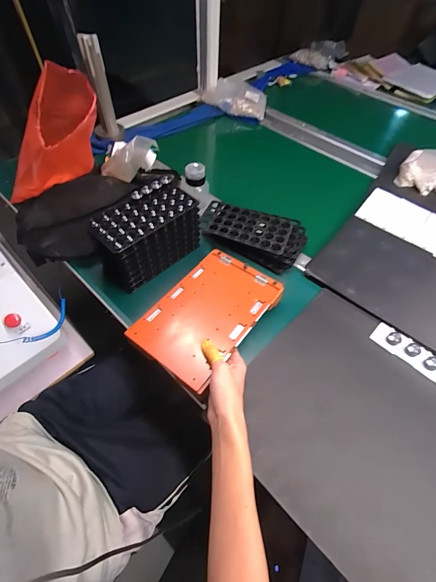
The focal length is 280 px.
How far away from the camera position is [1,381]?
622 mm

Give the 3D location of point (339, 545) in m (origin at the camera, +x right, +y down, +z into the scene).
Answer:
(0.152, 0.317, 0.353)

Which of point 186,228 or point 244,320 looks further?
point 186,228

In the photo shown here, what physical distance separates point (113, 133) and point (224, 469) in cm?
89.7

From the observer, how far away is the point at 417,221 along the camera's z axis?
2.222 feet

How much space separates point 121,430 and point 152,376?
123mm

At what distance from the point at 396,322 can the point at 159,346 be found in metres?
0.441

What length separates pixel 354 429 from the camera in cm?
41.9

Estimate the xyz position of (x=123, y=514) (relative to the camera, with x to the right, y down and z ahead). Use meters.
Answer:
(-0.163, 0.382, 0.486)

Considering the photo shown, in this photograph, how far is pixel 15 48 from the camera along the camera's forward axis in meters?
1.439

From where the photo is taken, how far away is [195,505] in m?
0.586

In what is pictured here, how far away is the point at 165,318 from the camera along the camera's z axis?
1.622 feet

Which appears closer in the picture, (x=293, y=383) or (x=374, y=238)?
(x=293, y=383)

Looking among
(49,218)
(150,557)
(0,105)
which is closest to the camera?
(49,218)

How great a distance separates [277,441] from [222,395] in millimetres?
117

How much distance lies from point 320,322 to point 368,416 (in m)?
0.176

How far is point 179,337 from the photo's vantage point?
0.473 meters

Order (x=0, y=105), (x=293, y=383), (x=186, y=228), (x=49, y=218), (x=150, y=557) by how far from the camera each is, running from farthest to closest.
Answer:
(x=0, y=105), (x=150, y=557), (x=49, y=218), (x=186, y=228), (x=293, y=383)

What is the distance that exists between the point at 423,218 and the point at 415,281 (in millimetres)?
206

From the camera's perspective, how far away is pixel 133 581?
87.3 centimetres

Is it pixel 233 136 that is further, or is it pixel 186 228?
pixel 233 136

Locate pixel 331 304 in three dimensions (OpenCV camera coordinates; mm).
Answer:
(226, 27, 564)

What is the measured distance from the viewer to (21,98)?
152.8 cm
